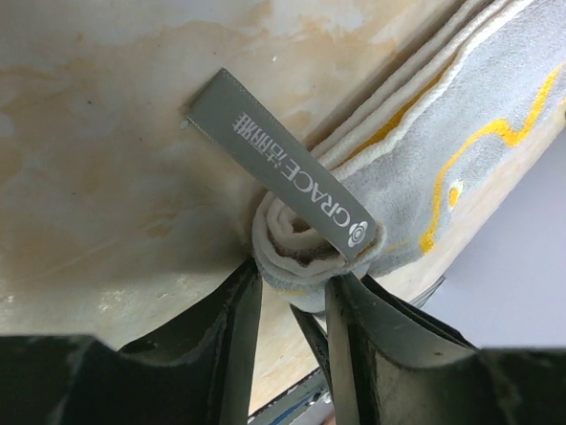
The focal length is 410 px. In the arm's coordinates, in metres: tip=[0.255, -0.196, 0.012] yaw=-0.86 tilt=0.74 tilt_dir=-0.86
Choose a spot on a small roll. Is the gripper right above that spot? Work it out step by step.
Small roll: pixel (307, 241)
Spot straight below the gripper: (288, 266)
Error right in the picture ≈ -0.002 m
Error up in the picture ≈ 0.025 m
Picture right, in the arm's axes = (cos(yaw), sin(yaw)) = (cos(-0.86), sin(-0.86)) = (0.652, -0.758)
Picture up, in the arm's axes = (-sin(yaw), cos(yaw)) = (0.758, 0.652)
Move = error right × picture right + error up × picture up = -0.002 × (0.652, -0.758) + 0.025 × (0.758, 0.652) = (0.018, 0.018) m
New position = tip + move = (0.255, -0.196) + (0.018, 0.018) = (0.273, -0.178) m
Length of the move = √(0.018² + 0.018²) = 0.025 m
Lined up (within 0.02 m)? 0.025 ≥ 0.02, so no
